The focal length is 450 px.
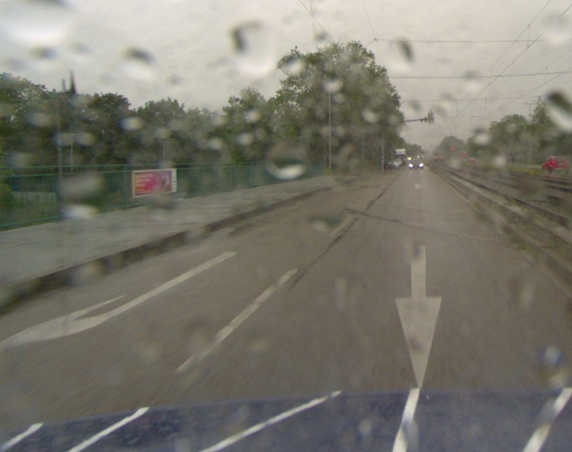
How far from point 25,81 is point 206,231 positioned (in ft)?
299

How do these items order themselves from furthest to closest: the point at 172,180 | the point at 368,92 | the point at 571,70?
the point at 368,92, the point at 571,70, the point at 172,180

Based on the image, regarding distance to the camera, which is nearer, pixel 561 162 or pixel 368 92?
pixel 561 162

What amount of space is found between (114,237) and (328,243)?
4471mm

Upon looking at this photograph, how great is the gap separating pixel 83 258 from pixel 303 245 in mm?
3574

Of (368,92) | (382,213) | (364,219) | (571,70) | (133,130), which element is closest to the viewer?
(364,219)

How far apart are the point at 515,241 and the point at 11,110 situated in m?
92.5

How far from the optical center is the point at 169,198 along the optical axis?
56.1 feet

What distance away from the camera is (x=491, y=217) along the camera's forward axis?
10.3 metres

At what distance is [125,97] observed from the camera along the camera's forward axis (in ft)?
285

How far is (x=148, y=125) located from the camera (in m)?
82.0

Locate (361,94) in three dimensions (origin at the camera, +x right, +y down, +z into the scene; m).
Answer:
(9.50, -16.21, 54.70)

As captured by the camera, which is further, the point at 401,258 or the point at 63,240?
the point at 63,240

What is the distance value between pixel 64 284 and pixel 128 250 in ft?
6.64

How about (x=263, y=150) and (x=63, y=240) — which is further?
(x=263, y=150)

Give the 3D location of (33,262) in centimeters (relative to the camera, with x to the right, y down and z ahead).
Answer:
(-373, 48, 874)

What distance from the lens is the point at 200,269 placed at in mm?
8084

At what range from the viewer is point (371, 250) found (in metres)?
8.22

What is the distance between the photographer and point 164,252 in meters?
9.72

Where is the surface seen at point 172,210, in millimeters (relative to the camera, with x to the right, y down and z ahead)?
(-3185, -559, 15541)

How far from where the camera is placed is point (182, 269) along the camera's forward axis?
819 centimetres

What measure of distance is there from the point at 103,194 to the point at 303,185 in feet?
46.0

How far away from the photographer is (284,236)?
10680 mm
